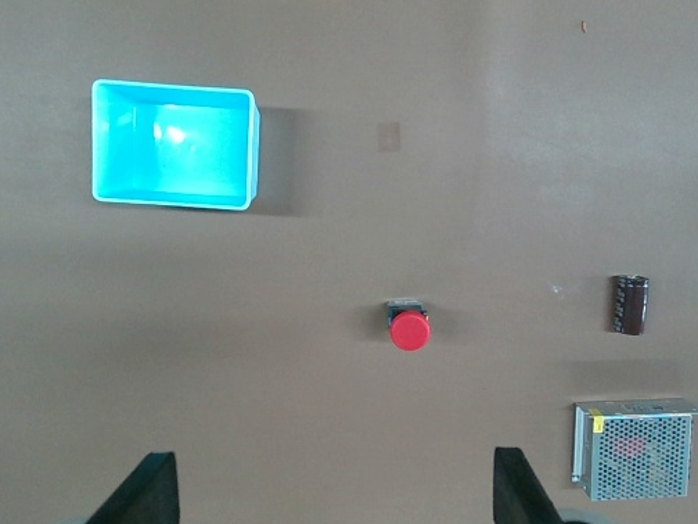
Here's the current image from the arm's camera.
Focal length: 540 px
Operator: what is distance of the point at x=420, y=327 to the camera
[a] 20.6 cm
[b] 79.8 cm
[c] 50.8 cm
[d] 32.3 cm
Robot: c
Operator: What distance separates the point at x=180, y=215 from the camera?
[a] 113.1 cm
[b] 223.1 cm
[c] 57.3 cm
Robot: c
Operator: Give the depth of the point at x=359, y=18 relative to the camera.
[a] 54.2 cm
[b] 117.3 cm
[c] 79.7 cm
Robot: a
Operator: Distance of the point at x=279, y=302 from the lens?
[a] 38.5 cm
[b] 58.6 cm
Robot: b
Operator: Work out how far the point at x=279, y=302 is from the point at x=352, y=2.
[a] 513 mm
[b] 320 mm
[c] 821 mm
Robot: b
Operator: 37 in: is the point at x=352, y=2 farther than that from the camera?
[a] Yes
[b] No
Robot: b
